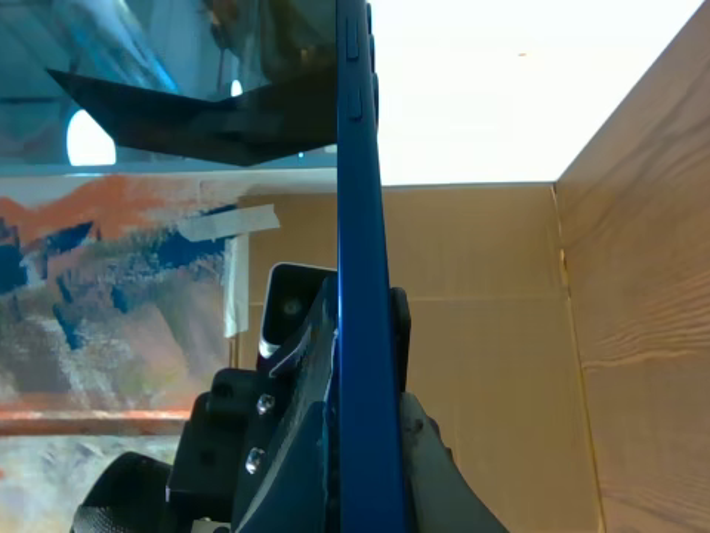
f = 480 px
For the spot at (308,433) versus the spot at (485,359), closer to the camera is the spot at (308,433).
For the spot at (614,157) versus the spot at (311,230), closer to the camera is the spot at (614,157).
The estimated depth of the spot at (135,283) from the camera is eight hundred seventy-nine millimetres.
